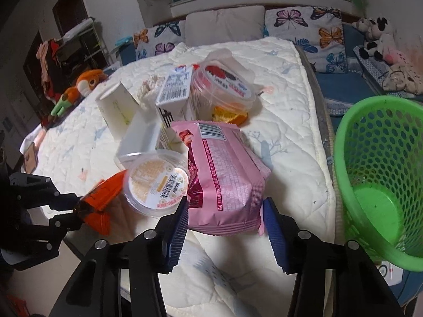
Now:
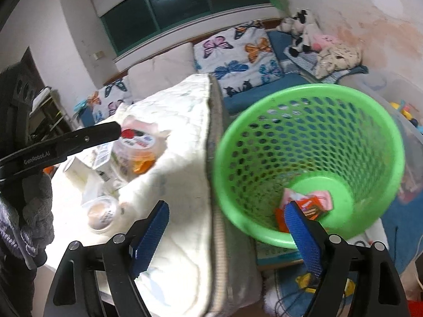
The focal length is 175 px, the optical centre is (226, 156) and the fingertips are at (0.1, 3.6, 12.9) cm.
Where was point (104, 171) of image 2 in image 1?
[171, 112]
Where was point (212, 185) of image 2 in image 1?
[333, 177]
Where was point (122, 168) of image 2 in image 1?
[197, 115]
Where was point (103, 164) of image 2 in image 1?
[176, 101]
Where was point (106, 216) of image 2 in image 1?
[169, 186]
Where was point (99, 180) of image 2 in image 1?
[158, 124]
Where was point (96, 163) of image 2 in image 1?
[162, 98]
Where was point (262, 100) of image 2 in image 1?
[376, 98]
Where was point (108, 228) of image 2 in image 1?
[171, 207]
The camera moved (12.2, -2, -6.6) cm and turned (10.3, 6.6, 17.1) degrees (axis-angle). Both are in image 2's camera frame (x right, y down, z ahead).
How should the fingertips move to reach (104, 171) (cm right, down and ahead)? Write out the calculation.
Same point in image 1: (171, 112)
Lens distortion: too large to triangulate
Depth by eye ~ 24.8 cm
Right of the camera ~ -21.2 cm
Down from the camera ~ 2.6 cm
Offset = (right, down, depth) - fingertips = (-21.2, 2.6, 24.8) - (0.1, 3.6, 12.9) = (-21.3, -1.0, 11.9) cm
Would closing now pinch that exact spot? no
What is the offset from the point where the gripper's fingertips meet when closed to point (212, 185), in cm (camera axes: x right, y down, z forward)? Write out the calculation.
Same point in image 1: (333, 177)
Lens distortion: too large to triangulate
Depth by eye ~ 23.5 cm
Right of the camera = (x - centre x) * depth / focal length = (212 - 226) * 23.5 / 175 = -1.9 cm
Down from the camera = (y - centre y) * depth / focal length = (185 - 156) * 23.5 / 175 = 3.9 cm
Offset = (right, down, depth) - fingertips = (-1.9, 3.9, 23.5) - (0.1, 3.6, 12.9) = (-2.0, 0.3, 10.6) cm
Would closing now pinch that exact spot? no
